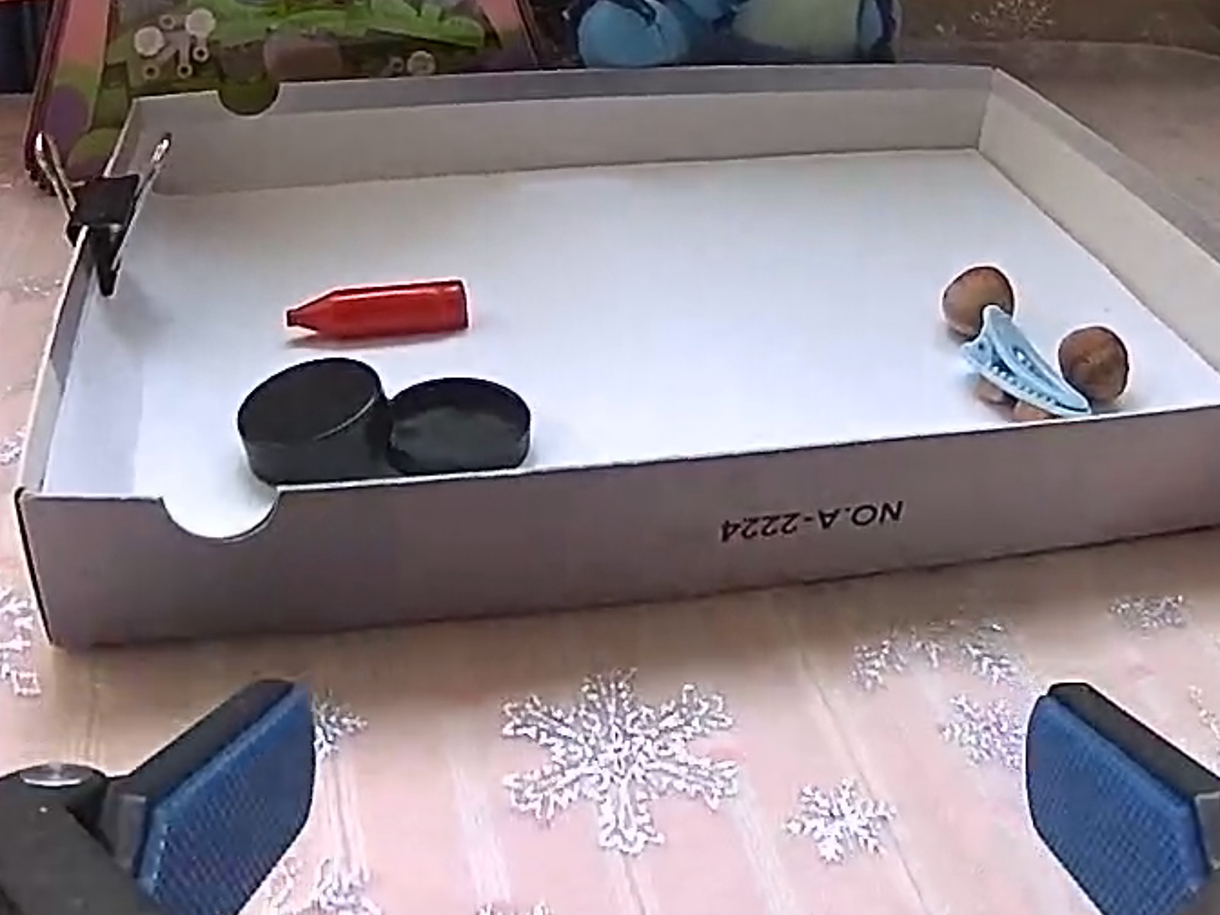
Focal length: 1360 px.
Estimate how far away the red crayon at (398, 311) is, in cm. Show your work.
Real size ≈ 4.6 cm
Edges: (285, 319), (467, 307)
Apparent size = √((467 − 285)² + (319 − 307)²) = 182 px
Depth = focal length × real size / apparent size = 1360 × 4.6 / 182 = 34.4 cm
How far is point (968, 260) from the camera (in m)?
0.406
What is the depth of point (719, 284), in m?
0.382
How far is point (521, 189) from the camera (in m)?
0.427
